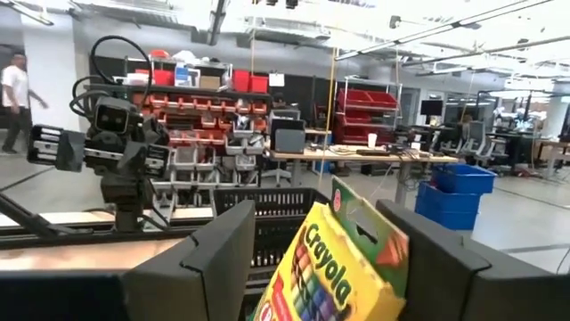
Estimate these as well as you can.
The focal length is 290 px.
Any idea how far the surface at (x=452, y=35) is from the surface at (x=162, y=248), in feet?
Best guess: 18.7ft.
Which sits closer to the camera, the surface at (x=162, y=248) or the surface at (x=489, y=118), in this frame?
I'd say the surface at (x=162, y=248).
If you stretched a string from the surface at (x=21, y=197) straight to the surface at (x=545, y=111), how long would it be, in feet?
24.9ft
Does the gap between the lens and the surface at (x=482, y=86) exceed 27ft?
no
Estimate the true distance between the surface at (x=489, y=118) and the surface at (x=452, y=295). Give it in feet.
They're about 21.0ft apart.
